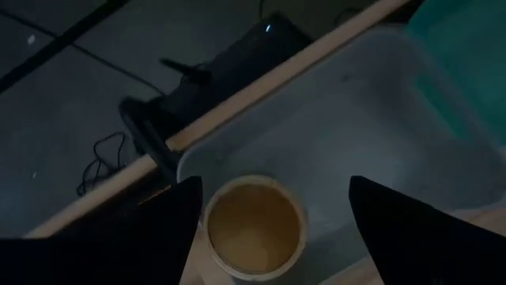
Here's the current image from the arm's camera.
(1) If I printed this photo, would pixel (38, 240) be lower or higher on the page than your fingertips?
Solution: lower
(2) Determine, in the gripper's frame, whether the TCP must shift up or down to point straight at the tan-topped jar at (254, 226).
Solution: down
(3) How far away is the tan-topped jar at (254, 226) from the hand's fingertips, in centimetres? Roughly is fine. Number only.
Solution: 5
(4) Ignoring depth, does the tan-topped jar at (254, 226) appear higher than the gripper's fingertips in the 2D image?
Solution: no
